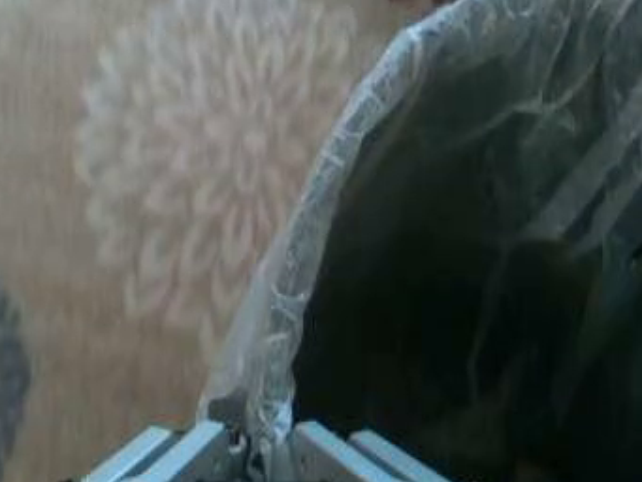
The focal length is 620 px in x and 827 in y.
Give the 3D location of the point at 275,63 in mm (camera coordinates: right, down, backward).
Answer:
(-58, -165, -749)

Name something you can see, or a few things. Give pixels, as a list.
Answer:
- trash bin [548, 241]

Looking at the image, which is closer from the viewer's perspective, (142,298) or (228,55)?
(142,298)

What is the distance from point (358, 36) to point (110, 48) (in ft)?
1.060

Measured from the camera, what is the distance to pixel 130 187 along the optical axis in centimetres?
68.1

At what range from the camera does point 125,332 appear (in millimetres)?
618

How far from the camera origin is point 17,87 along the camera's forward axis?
703mm

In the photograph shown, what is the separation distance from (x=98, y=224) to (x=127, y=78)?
15.8cm

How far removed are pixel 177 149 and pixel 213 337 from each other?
0.610ft

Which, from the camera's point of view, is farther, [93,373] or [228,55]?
[228,55]

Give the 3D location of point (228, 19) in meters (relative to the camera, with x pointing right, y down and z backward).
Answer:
(-0.119, -0.212, -0.762)

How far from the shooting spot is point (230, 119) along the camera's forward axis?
2.334 ft

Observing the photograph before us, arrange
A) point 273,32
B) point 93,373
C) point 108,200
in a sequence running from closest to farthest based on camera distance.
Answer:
point 93,373, point 108,200, point 273,32

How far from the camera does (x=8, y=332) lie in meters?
0.592

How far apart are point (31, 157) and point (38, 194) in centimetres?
4.2

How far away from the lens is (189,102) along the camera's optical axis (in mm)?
727

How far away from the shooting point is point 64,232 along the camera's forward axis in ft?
2.121

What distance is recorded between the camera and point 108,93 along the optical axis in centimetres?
72.2
